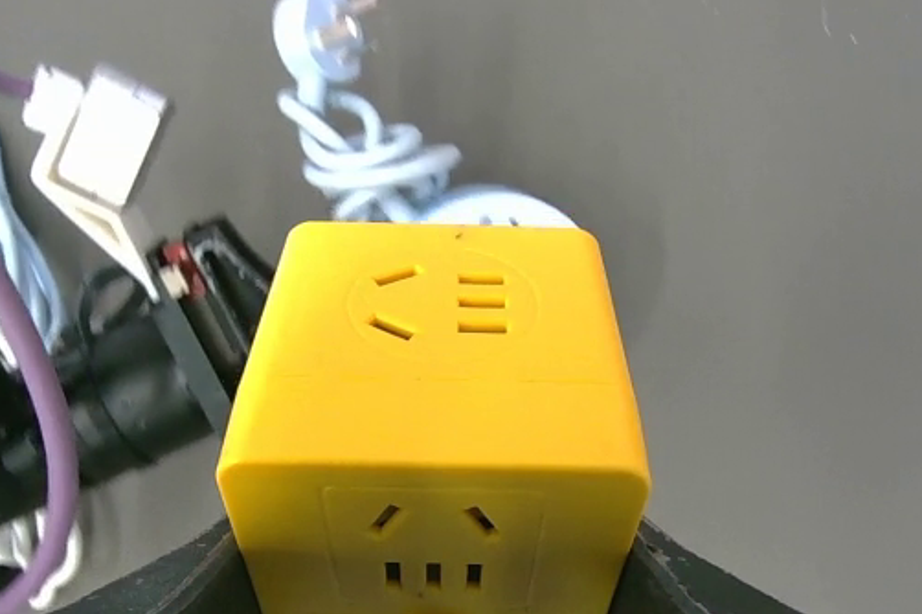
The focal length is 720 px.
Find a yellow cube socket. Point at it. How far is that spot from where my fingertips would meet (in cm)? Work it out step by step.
Where the fingertips would meet: pixel (439, 501), depth: about 14.9 cm
Yellow cube socket: pixel (434, 469), depth: about 9.2 cm
Ahead = object depth - fingertip depth = 9.2 - 14.9 = -5.7 cm
Right of the fingertips: about 0.1 cm
Down from the fingertips: about -1.2 cm
Straight-line distance = sqrt(ahead^2 + right^2 + down^2) = sqrt((-5.7)^2 + 0.1^2 + (-1.2)^2) = 5.8 cm
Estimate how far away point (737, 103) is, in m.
0.338
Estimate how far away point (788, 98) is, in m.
0.333
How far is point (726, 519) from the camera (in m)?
0.324
